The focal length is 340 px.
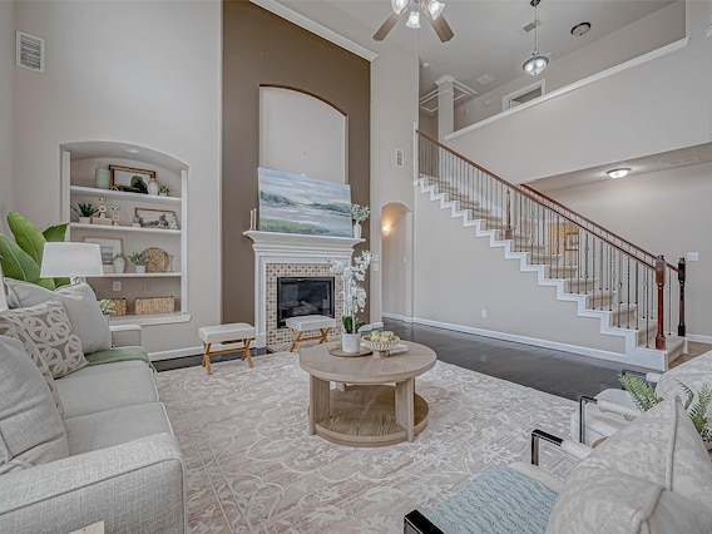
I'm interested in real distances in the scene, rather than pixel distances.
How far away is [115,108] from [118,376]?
3.45 meters

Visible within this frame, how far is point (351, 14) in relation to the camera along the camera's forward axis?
608cm

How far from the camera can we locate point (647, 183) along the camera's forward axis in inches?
225

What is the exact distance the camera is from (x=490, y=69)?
25.0 feet

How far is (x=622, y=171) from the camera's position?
5.28m

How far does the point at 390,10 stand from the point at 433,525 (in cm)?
745

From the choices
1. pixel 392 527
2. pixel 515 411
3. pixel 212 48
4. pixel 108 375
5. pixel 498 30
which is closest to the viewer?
pixel 392 527

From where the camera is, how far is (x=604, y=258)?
19.3 feet

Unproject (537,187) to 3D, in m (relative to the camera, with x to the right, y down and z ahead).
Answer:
(3.62, -1.59, 6.60)

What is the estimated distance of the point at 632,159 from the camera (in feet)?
16.2

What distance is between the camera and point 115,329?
10.1 ft

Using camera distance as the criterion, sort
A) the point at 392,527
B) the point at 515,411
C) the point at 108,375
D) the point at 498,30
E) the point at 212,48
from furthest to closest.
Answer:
1. the point at 498,30
2. the point at 212,48
3. the point at 515,411
4. the point at 108,375
5. the point at 392,527

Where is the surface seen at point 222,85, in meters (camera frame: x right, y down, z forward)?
(-1.82, -2.49, 4.74)

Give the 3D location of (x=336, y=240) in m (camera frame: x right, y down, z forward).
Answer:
(-0.31, -0.44, 5.56)

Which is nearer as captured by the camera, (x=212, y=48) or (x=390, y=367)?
(x=390, y=367)

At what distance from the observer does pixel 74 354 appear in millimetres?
2239

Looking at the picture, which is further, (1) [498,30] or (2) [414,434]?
(1) [498,30]

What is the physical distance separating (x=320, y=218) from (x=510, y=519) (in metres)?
4.89

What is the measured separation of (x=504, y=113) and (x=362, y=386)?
242 inches

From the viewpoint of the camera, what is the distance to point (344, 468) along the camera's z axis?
1994 millimetres

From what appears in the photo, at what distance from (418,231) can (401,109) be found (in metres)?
2.48

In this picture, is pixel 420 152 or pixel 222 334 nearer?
pixel 222 334

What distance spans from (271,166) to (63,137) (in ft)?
7.73
